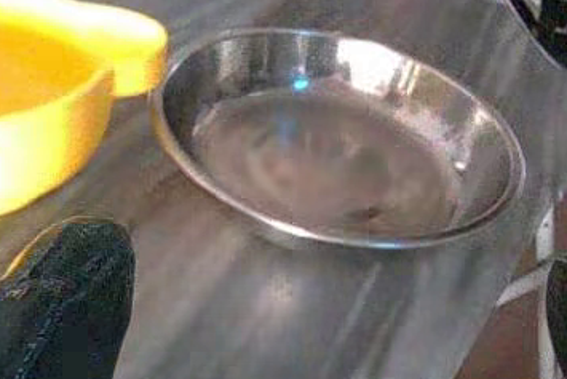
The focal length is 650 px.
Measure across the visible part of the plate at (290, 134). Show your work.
True size: about 15.9 cm
Endpoints: (153, 121), (522, 158)
Size in pixels = sqrt((522 - 153)^2 + (158 - 121)^2) = 371 px
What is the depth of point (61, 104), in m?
0.206
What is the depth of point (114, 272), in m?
0.091
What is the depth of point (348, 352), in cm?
22.5
